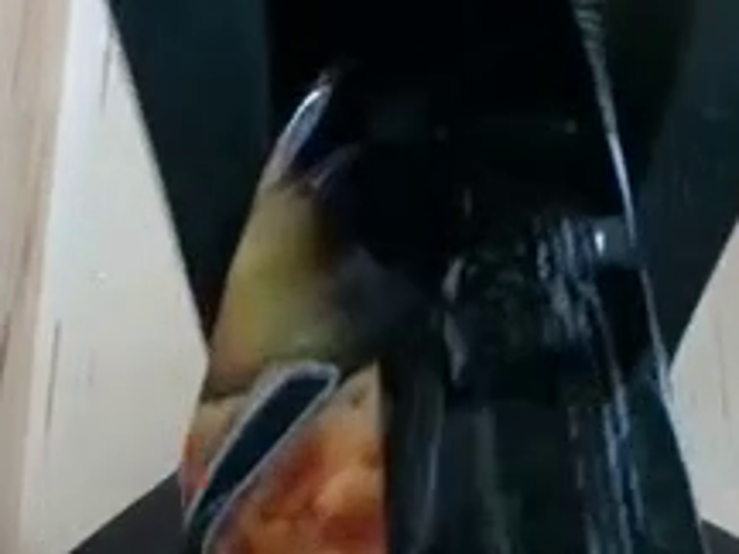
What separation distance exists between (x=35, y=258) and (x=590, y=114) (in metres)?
0.195

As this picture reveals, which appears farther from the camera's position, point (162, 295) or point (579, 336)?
point (162, 295)

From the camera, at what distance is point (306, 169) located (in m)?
0.077

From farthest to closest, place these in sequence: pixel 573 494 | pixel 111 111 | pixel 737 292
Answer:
pixel 111 111 → pixel 737 292 → pixel 573 494

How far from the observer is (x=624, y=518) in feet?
0.210

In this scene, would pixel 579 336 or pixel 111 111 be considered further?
pixel 111 111

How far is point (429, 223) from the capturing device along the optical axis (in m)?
0.072

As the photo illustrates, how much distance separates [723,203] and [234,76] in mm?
37

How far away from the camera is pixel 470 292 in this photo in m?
0.070

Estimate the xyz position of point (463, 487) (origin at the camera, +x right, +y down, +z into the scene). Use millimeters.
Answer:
(5, 12, 66)

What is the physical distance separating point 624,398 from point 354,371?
1.7 centimetres

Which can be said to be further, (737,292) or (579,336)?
(737,292)

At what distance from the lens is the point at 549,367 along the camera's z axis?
0.221 ft

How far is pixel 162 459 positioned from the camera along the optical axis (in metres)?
0.226

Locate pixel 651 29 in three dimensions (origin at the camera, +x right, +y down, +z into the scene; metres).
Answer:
(0.021, -0.018, 0.086)

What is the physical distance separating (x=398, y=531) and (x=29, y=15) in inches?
9.21

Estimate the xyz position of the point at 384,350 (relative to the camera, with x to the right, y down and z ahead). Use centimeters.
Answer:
(0.1, 0.5, 7.1)

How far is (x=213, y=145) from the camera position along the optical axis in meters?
0.080

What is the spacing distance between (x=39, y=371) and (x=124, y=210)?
40mm

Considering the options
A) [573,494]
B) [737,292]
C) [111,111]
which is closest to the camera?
[573,494]

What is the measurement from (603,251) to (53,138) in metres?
0.209

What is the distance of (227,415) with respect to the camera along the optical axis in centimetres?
7.5

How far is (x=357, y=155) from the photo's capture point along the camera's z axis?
7.6 centimetres
